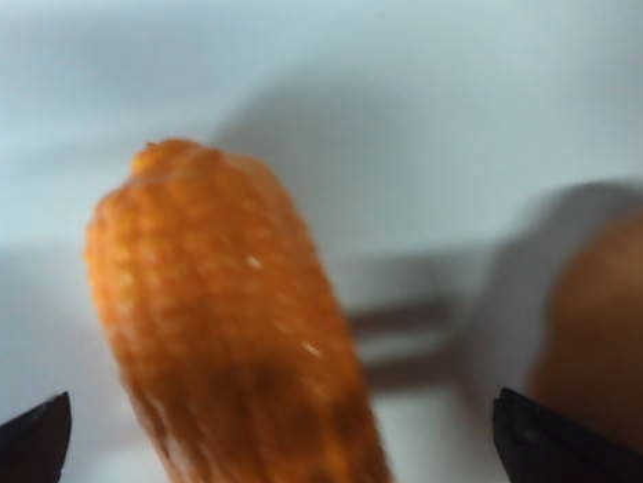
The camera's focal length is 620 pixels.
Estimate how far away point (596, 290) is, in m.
0.140
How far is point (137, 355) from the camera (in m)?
0.113
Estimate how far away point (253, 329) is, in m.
0.111
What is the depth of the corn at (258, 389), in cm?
11.7
